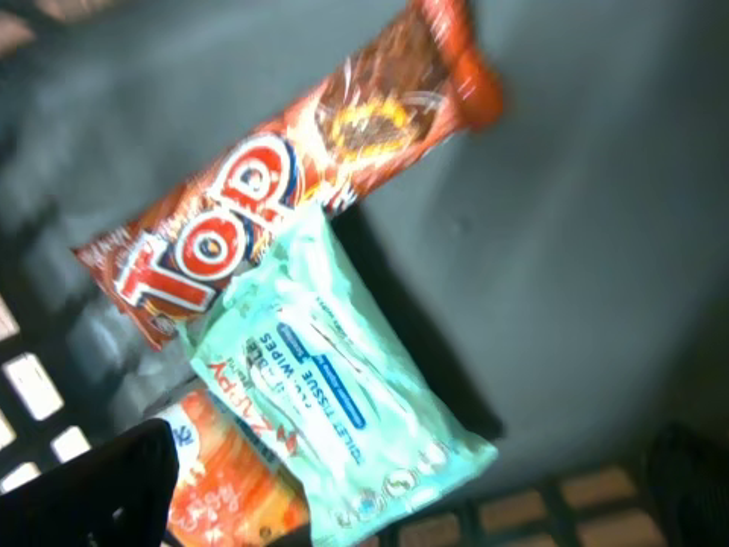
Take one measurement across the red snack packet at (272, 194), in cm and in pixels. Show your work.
True size: about 16.8 cm
Endpoints: (120, 307), (474, 45)
Apparent size = sqrt((474 - 120)^2 + (307 - 45)^2) = 440 px
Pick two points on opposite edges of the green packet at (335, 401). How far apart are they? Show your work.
True size: about 11.2 cm
Endpoints: (242, 273), (414, 509)
Apparent size = sqrt((414 - 242)^2 + (509 - 273)^2) = 292 px
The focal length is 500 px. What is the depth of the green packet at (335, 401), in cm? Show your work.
Depth = focal length * true size / apparent size = 500 * 11.2 / 292 = 19.2 cm
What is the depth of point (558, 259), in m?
0.198
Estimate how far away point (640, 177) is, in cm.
18.9
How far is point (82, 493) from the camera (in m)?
0.073
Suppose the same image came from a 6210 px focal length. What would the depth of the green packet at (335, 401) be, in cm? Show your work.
Depth = focal length * true size / apparent size = 6210 * 11.2 / 292 = 238.2 cm
